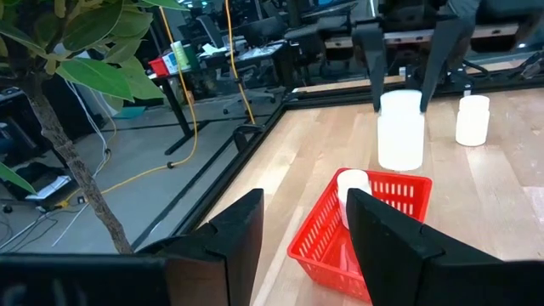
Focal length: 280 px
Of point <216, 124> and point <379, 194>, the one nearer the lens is point <379, 194>.
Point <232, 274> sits 6.3 centimeters from the camera.
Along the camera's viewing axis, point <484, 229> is 30.9 centimeters out.
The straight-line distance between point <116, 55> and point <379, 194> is 32.4 centimeters.
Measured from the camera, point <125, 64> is 18.7 centimeters away.
